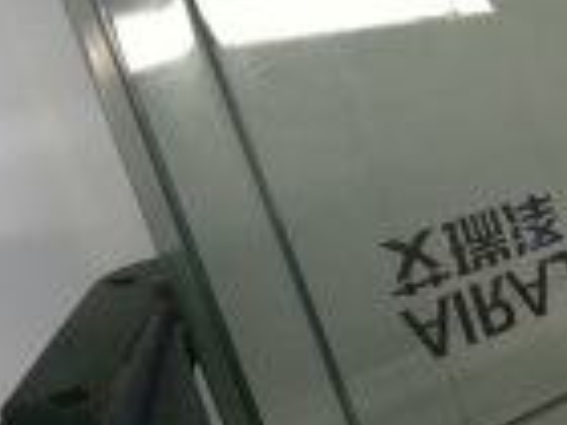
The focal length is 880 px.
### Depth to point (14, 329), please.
4.4in

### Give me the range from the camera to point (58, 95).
4.7in

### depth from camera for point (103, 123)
4.5in

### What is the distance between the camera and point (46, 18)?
4.7in

